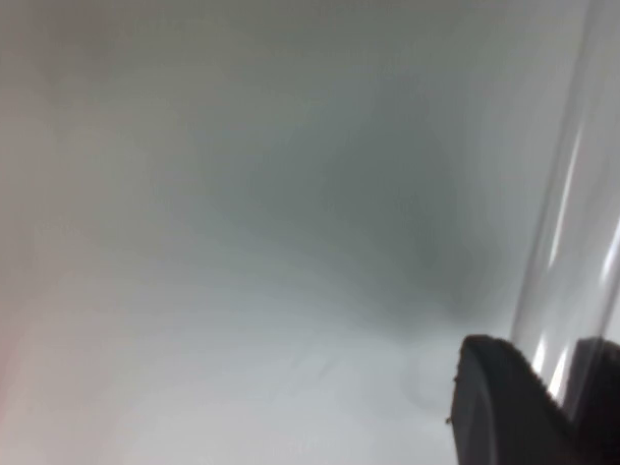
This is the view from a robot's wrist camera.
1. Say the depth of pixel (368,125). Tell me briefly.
12.3 cm.
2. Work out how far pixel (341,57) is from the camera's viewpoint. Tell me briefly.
Maybe 11.8 cm.
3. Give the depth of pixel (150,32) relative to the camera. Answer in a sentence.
I'd estimate 11.5 cm.
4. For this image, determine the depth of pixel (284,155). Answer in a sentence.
That's 12.5 cm.
